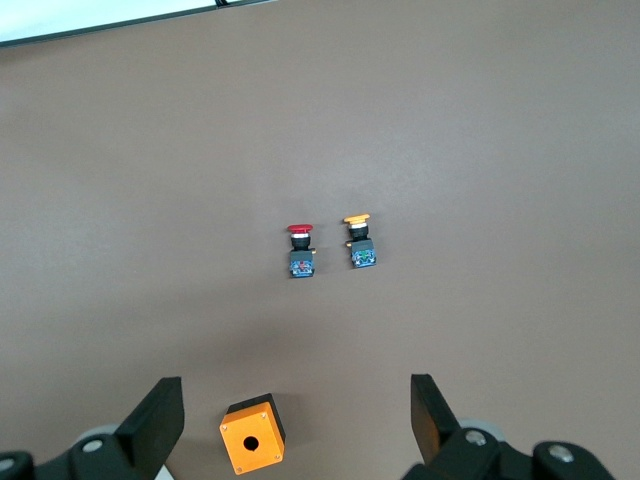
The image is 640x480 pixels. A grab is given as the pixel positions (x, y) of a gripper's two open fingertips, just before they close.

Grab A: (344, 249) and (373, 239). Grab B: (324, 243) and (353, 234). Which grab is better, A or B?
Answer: A

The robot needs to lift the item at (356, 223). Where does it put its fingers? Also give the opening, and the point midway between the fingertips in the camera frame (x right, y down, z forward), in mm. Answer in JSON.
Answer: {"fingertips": [[340, 244], [376, 237]], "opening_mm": 57, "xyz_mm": [55, 0, 594]}

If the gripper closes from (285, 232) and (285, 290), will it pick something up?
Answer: No

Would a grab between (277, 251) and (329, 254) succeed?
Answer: Yes

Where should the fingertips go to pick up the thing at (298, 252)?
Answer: [[284, 251], [321, 249]]

